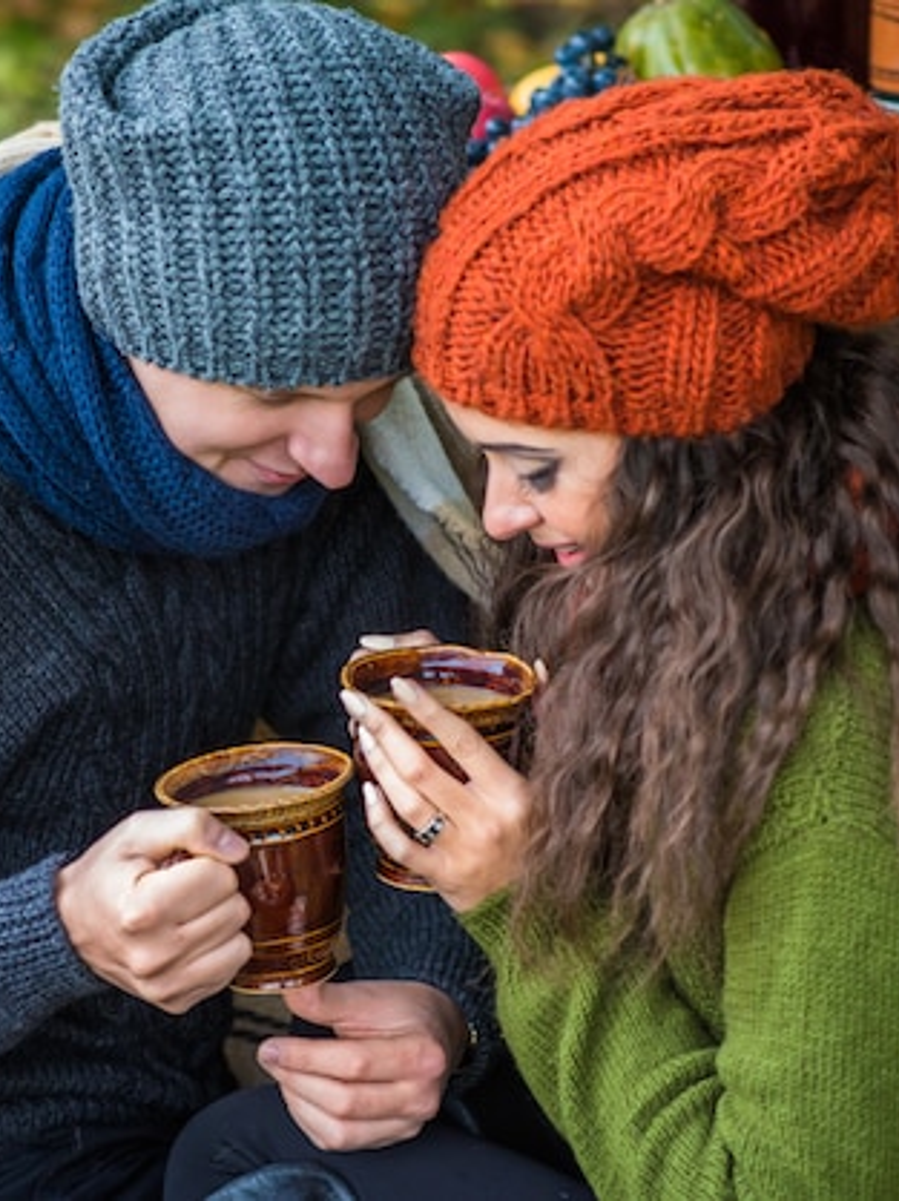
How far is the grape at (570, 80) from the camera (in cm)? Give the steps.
Edges: (468, 151), (626, 62)
Actual span ~ 22.0 cm
Apparent span = sqrt((626 - 468)**2 + (151 - 62)**2) = 181 px
Focal length ~ 2290 px
Distance = focal length * actual span / apparent span = 2290 * 22.0 / 181 = 278.3 cm
